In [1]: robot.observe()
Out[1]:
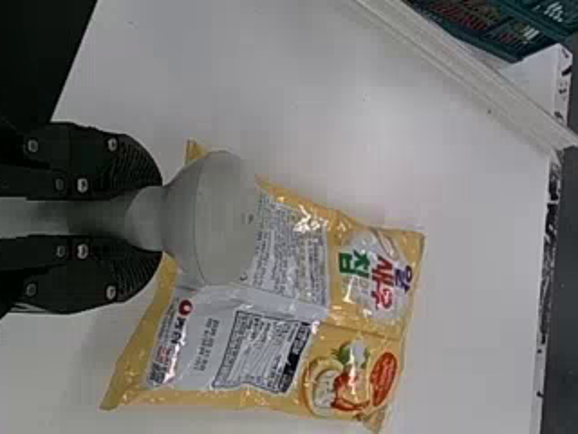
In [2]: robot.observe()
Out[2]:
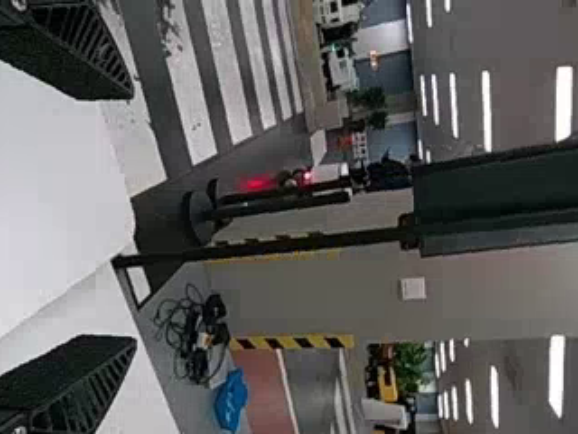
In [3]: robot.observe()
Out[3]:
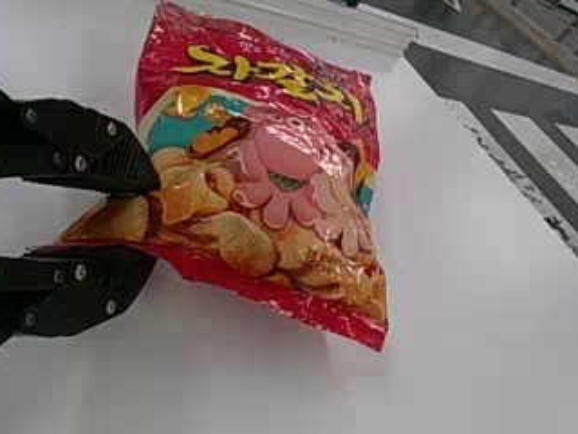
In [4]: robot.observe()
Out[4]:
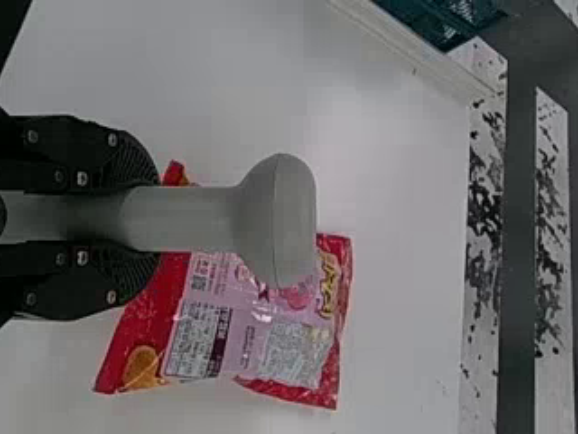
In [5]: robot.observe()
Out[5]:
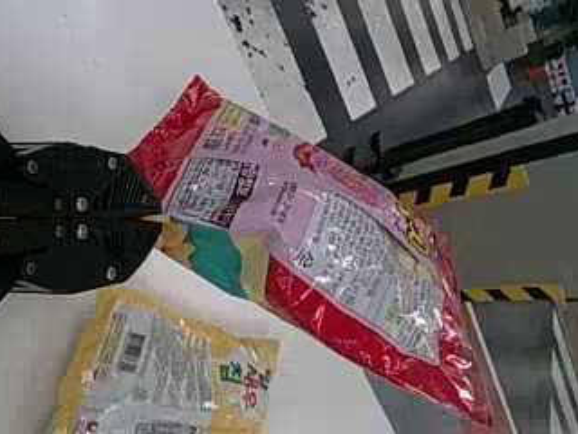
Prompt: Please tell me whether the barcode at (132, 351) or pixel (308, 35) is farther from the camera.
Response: pixel (308, 35)

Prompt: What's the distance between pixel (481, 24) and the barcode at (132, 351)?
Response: approx. 6.62 meters

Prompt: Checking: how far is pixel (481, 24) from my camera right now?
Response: approx. 5.57 meters

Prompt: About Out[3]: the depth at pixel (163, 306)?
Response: approx. 0.20 meters

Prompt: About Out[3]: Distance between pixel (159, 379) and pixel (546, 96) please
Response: approx. 4.93 meters

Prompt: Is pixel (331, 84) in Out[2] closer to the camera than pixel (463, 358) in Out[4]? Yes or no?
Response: no

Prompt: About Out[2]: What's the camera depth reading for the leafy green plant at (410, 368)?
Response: approx. 10.64 meters

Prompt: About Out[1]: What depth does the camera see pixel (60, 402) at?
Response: approx. 0.26 meters

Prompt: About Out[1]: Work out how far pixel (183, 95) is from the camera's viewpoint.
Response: approx. 0.33 meters

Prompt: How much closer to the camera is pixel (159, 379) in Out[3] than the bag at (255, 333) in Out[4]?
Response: 0.14 meters

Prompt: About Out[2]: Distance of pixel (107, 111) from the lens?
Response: approx. 1.62 meters

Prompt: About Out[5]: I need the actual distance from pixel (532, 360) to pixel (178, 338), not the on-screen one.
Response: approx. 5.41 meters

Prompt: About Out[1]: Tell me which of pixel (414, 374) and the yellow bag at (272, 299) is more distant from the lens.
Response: pixel (414, 374)

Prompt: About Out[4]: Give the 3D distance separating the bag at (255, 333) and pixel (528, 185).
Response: approx. 2.40 meters

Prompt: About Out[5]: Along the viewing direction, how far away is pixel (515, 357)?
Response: approx. 4.12 meters

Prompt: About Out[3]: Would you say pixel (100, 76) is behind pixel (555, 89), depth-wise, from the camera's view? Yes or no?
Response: no

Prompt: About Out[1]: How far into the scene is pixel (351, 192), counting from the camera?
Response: approx. 0.40 meters

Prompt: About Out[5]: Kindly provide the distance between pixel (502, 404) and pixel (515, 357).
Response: approx. 0.80 meters

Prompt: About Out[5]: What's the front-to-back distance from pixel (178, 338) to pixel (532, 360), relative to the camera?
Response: approx. 4.25 meters

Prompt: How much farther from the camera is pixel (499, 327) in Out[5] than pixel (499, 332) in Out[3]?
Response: 3.58 meters

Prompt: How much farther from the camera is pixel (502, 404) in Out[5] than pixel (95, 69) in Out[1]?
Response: 3.21 meters

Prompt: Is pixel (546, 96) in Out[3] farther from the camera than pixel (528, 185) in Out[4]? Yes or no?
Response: yes

